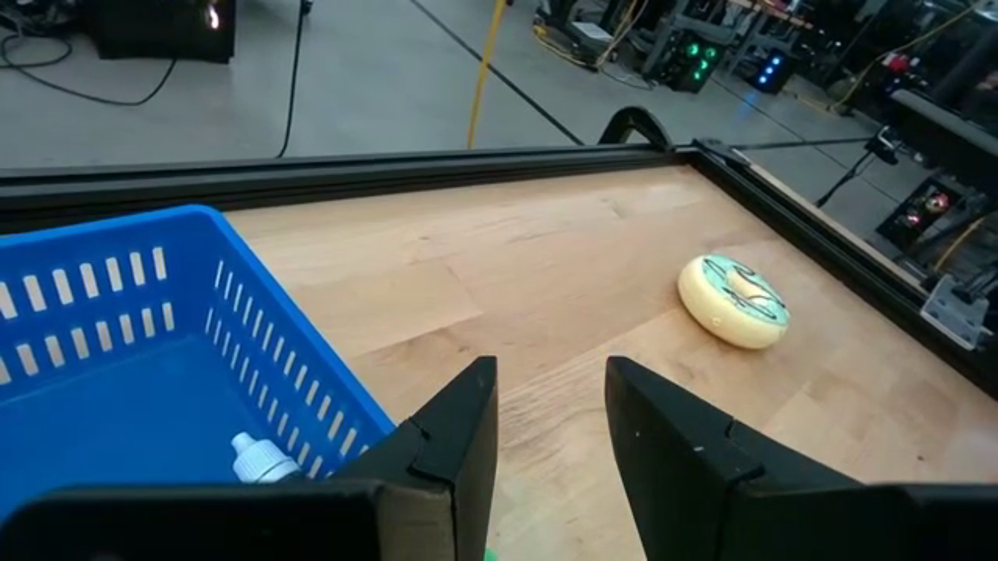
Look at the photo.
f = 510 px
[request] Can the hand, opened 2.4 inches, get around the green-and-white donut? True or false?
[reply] False
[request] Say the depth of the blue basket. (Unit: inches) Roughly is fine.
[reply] Approx. 8 inches
